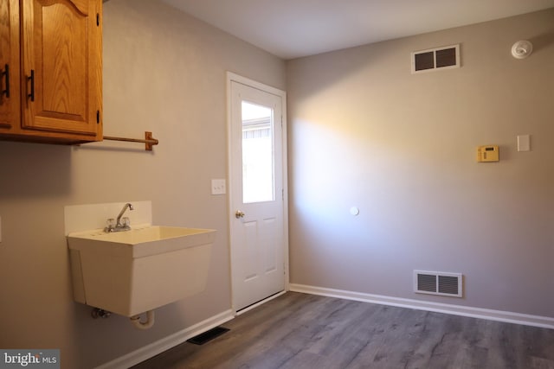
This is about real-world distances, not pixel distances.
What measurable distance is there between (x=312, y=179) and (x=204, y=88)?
1.49m

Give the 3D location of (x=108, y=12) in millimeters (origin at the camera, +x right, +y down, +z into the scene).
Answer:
(-1016, -1039, 2396)

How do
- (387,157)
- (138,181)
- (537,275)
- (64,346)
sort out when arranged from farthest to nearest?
(387,157), (537,275), (138,181), (64,346)

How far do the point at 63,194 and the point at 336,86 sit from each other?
2.67 m

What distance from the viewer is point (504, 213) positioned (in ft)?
10.4

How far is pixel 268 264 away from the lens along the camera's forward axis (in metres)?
3.87

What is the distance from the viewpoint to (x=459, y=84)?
333 cm

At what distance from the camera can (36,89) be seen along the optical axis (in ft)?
5.68

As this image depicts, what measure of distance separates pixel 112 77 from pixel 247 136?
1436mm

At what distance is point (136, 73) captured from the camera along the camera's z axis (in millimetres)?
2570

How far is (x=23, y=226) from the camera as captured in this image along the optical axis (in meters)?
2.00

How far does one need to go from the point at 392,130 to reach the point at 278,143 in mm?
1119

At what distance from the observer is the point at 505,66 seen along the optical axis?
3.16 metres

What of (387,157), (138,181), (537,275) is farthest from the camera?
(387,157)

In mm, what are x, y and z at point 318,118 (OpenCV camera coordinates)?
(422, -662, 3996)

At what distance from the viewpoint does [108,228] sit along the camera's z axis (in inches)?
91.8

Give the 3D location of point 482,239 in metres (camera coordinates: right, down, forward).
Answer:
(1.69, 0.45, 3.26)

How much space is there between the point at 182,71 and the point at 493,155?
252cm

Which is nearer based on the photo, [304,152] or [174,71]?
[174,71]

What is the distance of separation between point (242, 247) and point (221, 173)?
0.72 meters

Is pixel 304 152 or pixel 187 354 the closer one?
pixel 187 354

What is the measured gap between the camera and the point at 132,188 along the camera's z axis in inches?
100.0

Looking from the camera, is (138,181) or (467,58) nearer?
(138,181)
